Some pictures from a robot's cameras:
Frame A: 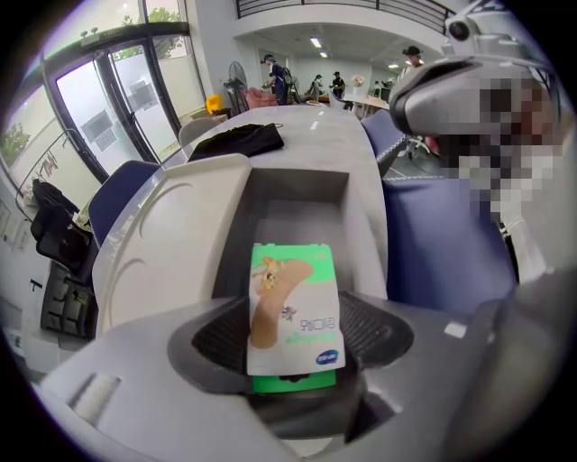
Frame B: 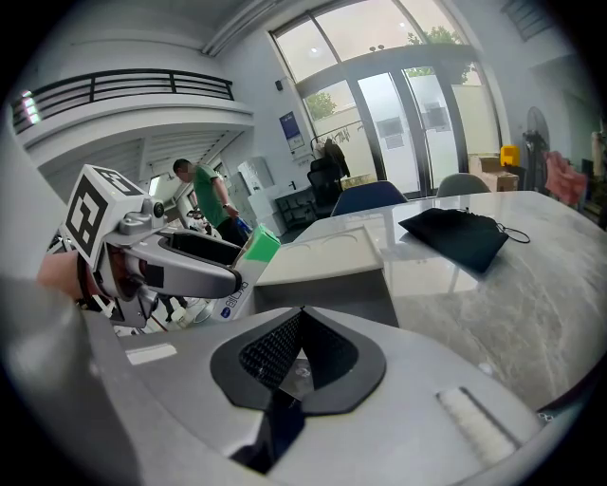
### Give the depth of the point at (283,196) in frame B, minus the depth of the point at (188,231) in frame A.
252 centimeters

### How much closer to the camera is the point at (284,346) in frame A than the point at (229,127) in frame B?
195 centimeters

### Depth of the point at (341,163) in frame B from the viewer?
215 centimeters

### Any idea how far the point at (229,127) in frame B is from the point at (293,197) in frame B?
177 centimeters

